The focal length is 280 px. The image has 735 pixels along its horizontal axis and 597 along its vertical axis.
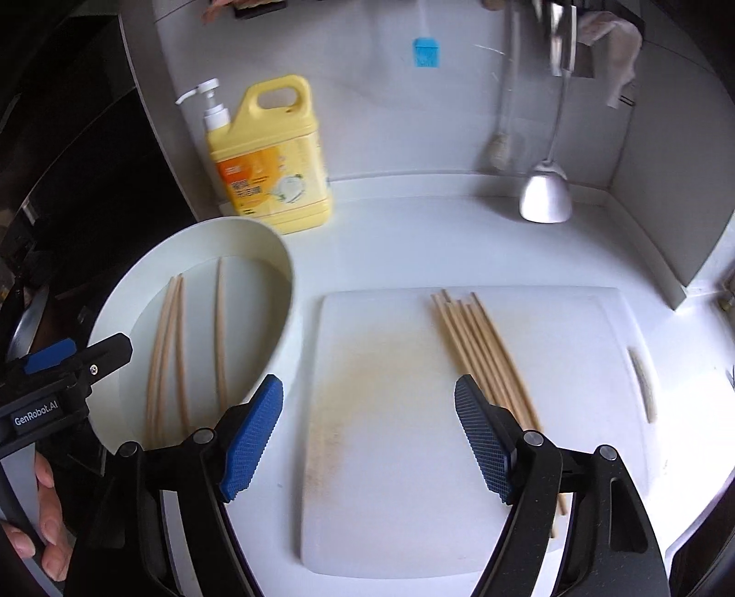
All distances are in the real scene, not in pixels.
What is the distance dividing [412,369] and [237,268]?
241 mm

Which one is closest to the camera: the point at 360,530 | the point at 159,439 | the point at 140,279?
the point at 360,530

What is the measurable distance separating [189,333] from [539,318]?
38.3cm

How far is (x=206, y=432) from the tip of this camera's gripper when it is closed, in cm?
7.7

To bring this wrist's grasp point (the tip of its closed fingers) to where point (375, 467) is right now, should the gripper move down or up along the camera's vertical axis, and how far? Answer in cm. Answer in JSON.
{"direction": "down", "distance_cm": 8.3}

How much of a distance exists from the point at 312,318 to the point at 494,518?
0.845 ft

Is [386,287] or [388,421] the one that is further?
[386,287]

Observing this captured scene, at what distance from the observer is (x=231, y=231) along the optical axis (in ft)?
1.008

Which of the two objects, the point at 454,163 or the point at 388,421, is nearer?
the point at 388,421

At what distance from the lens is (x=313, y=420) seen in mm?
225

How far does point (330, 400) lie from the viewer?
0.233m

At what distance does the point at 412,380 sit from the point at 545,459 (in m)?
0.179

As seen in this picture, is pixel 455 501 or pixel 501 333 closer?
pixel 455 501

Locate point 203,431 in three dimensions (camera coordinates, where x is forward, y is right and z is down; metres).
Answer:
(0.072, -0.052, 0.037)

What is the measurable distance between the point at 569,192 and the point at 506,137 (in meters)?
0.128

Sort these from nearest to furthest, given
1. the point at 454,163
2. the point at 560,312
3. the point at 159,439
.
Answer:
the point at 159,439
the point at 560,312
the point at 454,163

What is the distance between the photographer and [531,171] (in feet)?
1.043

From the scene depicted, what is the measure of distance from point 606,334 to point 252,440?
34.7 cm

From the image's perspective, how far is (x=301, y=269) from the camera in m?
0.344

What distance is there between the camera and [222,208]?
0.414 metres

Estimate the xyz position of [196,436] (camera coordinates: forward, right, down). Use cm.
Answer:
(6.9, -5.3, 3.8)

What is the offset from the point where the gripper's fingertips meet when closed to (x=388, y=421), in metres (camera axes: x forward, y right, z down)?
(0.089, 0.015, 0.052)

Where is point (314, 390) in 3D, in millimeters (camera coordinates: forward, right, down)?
(240, -48, 68)

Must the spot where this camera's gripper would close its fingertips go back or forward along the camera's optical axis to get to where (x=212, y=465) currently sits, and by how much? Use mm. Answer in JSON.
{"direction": "back", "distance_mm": 65}

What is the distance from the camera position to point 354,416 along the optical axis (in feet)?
0.734

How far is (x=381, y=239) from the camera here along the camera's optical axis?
362 mm

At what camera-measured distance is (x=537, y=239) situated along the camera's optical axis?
345mm
